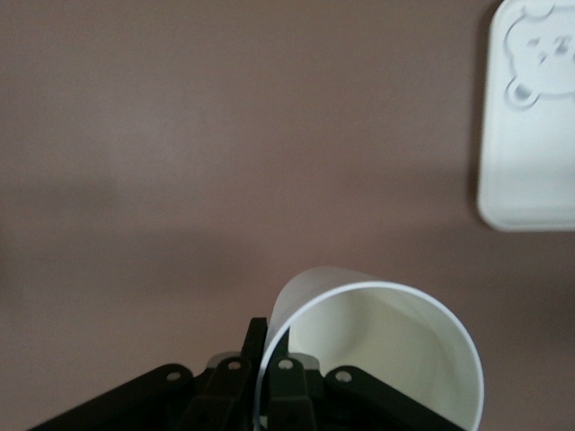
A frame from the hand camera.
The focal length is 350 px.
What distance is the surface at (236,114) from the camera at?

approx. 35 cm

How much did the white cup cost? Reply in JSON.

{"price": null, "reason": "The cup's price can't be told from the photo."}

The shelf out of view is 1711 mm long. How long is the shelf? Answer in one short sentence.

The shelf is 1711 mm long.

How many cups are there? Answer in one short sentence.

There is one cup.

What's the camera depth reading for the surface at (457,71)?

approx. 33 cm

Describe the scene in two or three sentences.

A black gripper is at the bottom of the view, with a white cup at its jaws. A white, round-cornered object with a bear drawing is partly visible at the top right. Both are seen against a plain brownish surface.

